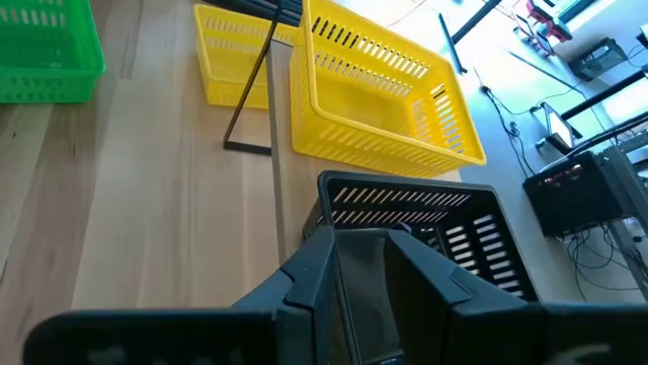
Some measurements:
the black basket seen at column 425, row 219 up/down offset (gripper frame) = 6 cm down
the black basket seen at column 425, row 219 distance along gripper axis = 13 cm
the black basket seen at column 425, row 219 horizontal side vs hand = Right
